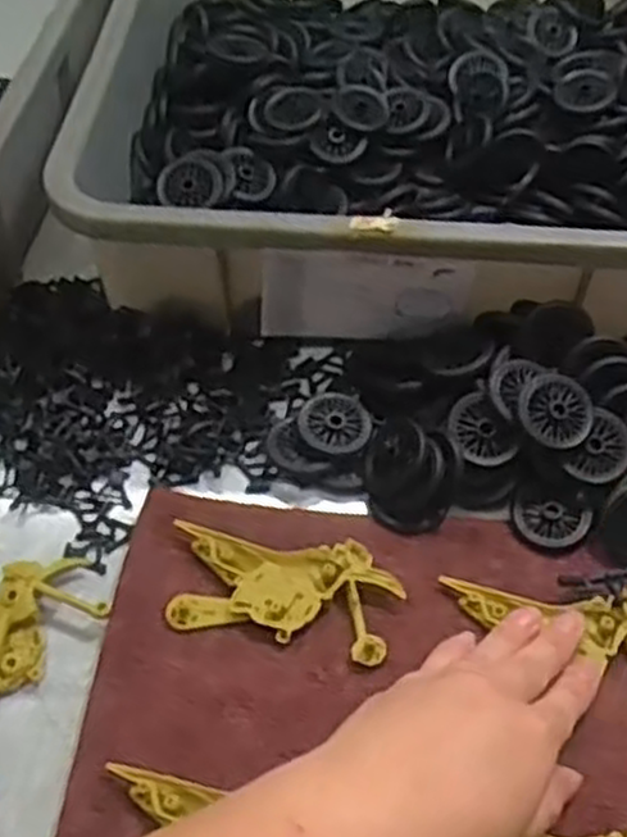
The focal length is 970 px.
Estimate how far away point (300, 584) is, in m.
0.43
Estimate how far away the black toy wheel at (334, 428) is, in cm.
48.8
